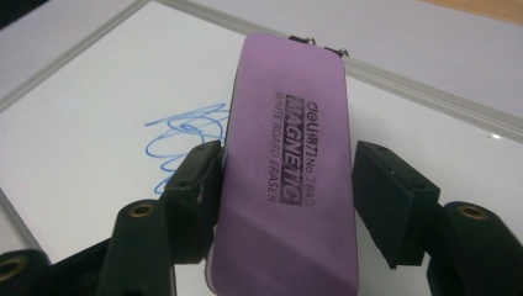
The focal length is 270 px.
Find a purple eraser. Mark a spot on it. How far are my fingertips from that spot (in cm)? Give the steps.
Where the fingertips would meet: at (282, 163), depth ≈ 11.2 cm
Purple eraser: at (284, 253), depth ≈ 7.9 cm
Ahead = object depth - fingertip depth = 7.9 - 11.2 = -3.3 cm
Right of the fingertips ≈ -0.2 cm
Down from the fingertips ≈ 2.5 cm
Total distance = √(ahead² + right² + down²) = √((-3.3)² + (-0.2)² + 2.5²) = 4.1 cm
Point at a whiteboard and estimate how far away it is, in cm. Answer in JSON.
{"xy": [100, 132], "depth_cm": 22.4}
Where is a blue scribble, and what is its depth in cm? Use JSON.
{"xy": [195, 126], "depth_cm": 20.9}
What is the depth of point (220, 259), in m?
0.077
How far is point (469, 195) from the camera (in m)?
0.151
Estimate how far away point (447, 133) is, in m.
0.171
